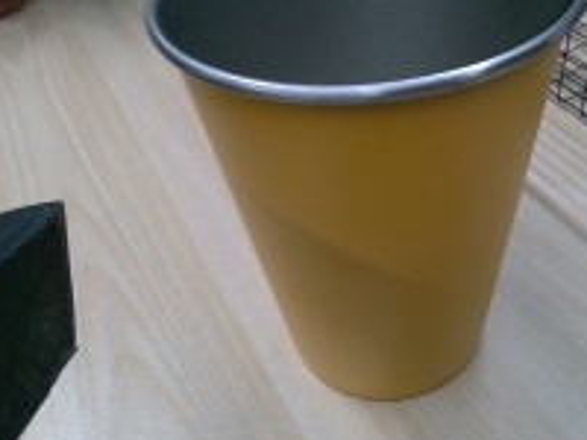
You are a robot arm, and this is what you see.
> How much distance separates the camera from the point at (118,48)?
~0.348 m
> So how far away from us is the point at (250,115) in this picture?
~0.106 m
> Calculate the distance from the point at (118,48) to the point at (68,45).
~0.032 m
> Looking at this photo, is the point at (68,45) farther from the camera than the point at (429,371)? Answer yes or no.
yes
